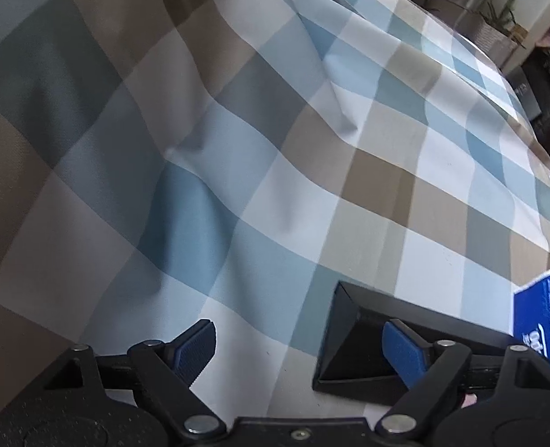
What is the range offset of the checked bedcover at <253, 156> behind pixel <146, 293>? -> 4.9 centimeters more distance.
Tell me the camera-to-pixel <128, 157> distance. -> 15.9 centimeters, roughly.
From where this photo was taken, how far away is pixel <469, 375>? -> About 7.9 centimeters.
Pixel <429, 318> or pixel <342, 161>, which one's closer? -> Pixel <429, 318> sits closer.
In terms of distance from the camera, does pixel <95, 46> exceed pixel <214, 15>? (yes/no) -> No.
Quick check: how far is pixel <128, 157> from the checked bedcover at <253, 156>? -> It's about 8.9 centimeters.
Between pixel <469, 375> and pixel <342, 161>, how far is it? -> I'd say 22.1 centimeters.
